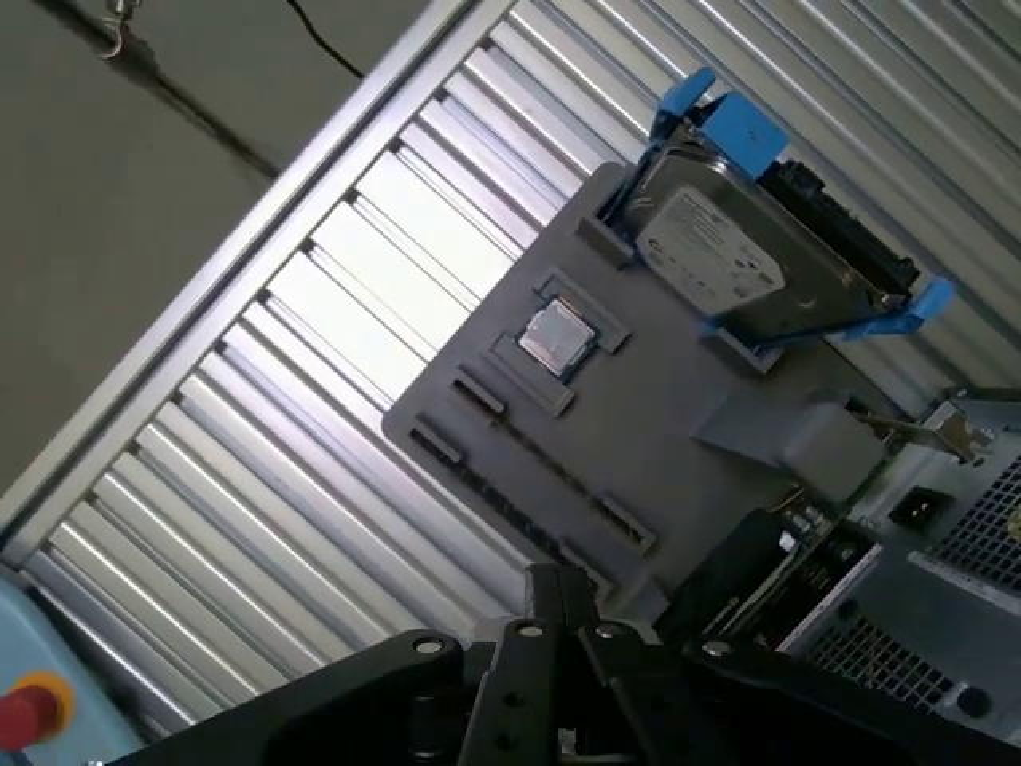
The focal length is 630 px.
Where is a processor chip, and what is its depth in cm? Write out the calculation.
Location: (559, 335)
Edge pixels: (533, 316), (579, 358)
Size in pixels = sqrt((579 - 533)^2 + (358 - 316)^2) = 62 px
Actual size: about 3.5 cm
Depth = focal length * actual size / size in pixels = 630 * 3.5 / 62 = 35.6 cm
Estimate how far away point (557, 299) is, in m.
0.35
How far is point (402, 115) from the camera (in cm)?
36.5
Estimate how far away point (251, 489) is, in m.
0.37
